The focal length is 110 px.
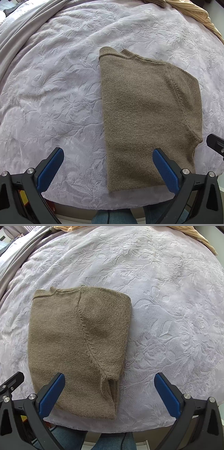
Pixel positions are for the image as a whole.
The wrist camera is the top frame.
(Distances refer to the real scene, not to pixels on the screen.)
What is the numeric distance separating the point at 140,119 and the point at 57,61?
285 millimetres

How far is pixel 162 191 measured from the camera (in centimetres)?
20.6

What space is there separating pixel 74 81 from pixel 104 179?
0.260 meters

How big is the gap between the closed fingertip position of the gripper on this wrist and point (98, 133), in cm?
11.3

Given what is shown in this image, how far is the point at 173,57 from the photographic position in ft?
0.930

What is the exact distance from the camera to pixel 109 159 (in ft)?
0.644

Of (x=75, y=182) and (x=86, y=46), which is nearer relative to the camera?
(x=75, y=182)

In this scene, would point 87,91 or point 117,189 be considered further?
point 87,91

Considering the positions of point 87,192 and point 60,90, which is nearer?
point 87,192

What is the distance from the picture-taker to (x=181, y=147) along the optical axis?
7.83 inches

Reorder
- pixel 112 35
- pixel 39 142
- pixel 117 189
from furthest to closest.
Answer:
pixel 112 35 → pixel 39 142 → pixel 117 189

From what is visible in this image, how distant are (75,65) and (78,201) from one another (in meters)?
0.378

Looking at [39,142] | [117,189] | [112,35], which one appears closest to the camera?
[117,189]

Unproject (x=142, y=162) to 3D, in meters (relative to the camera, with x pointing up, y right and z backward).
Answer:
(-0.099, 0.062, -0.187)

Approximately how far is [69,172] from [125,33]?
1.438 ft

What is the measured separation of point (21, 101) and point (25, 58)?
0.187 metres

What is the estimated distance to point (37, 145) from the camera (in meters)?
0.226

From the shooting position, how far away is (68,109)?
0.808ft

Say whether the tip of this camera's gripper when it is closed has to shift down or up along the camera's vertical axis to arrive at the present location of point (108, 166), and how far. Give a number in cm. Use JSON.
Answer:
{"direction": "down", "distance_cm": 6.9}

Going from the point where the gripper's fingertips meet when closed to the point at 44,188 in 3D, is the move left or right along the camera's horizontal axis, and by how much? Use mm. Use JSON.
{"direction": "left", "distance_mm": 45}

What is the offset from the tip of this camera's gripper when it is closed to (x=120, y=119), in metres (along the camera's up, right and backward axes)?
(0.026, 0.022, -0.078)

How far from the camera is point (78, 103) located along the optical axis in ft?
0.819

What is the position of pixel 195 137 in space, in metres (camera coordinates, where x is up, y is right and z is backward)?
(-0.058, 0.200, -0.192)

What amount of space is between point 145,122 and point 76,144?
164 mm

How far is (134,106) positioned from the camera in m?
0.213

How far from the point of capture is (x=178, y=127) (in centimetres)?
20.5

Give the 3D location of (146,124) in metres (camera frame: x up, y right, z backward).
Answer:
(-0.025, 0.069, -0.206)
